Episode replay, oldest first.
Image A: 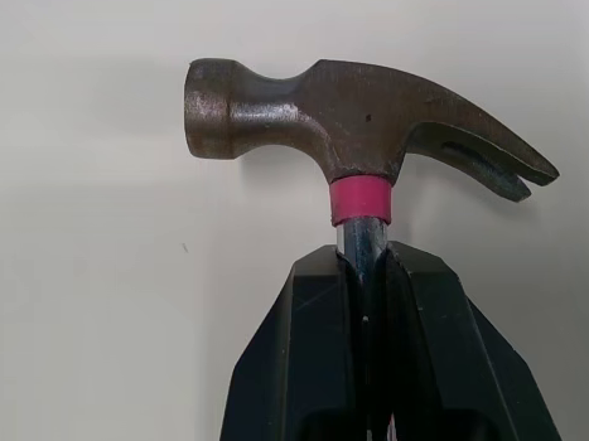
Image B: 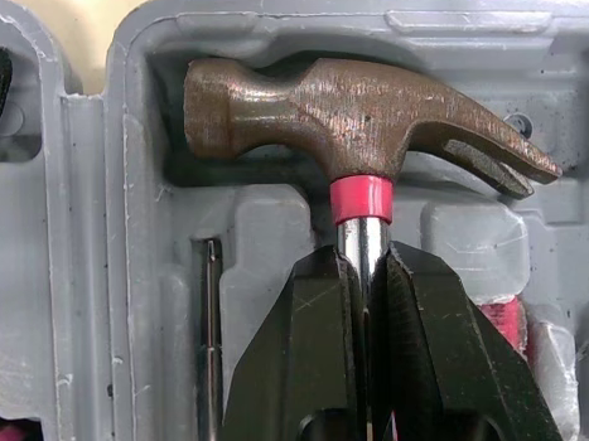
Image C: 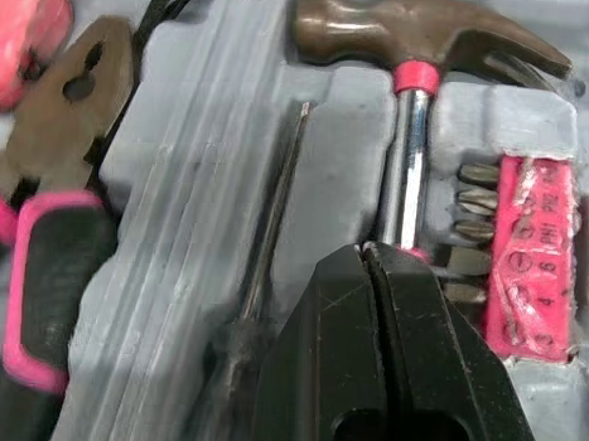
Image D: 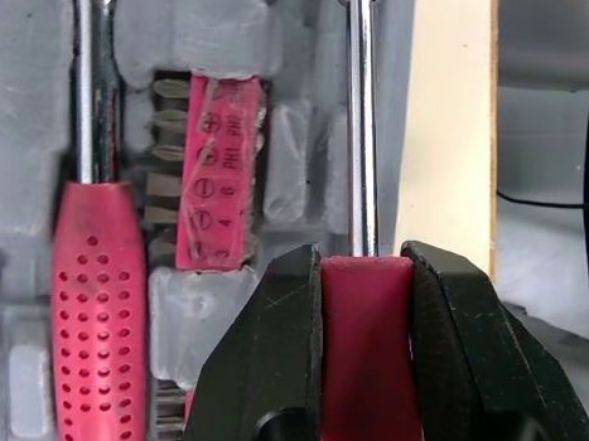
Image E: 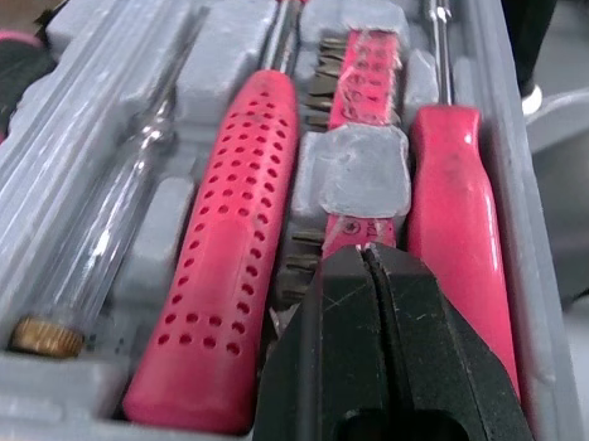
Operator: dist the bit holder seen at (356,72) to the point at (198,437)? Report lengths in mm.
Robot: 109
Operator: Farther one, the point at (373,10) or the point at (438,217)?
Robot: point at (373,10)
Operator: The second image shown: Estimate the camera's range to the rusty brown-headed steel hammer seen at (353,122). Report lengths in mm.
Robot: 97
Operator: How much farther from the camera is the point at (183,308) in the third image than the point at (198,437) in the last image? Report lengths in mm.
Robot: 21
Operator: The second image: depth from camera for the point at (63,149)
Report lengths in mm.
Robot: 101
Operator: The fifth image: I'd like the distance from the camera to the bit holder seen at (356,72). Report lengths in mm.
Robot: 149
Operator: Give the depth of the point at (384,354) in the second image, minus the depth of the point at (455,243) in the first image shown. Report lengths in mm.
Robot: -25
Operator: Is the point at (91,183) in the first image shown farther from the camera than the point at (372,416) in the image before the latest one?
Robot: Yes.
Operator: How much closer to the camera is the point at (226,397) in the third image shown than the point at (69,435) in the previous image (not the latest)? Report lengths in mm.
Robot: 25
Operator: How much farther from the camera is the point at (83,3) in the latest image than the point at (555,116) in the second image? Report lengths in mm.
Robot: 46
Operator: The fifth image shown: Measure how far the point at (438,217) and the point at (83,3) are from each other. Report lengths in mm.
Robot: 129
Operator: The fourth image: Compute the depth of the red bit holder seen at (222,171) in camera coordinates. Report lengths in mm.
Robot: 119
